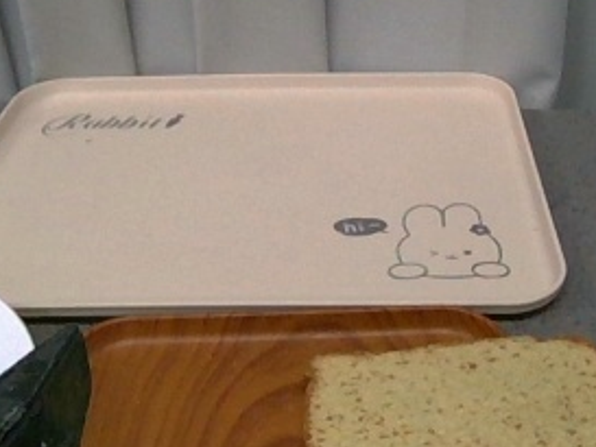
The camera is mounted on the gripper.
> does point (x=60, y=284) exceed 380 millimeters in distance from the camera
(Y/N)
Y
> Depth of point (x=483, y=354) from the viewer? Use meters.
approx. 0.401 meters
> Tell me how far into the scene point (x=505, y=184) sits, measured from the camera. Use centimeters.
approx. 56.0 centimeters
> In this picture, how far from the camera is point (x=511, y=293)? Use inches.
approx. 18.7 inches
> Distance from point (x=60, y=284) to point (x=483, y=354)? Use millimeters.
approx. 244 millimeters
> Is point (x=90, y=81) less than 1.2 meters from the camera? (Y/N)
Y
